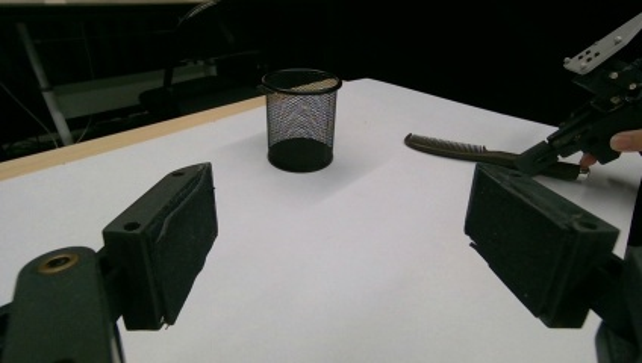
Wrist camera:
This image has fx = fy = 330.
[request] Because of the comb, which side of the frame is the safe lane, left or right? Return JSON.
[reply] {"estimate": "left"}
[request] If I nudge the comb away from the cup, which way does it travel in the photo, right or left? Return JSON.
[reply] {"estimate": "right"}
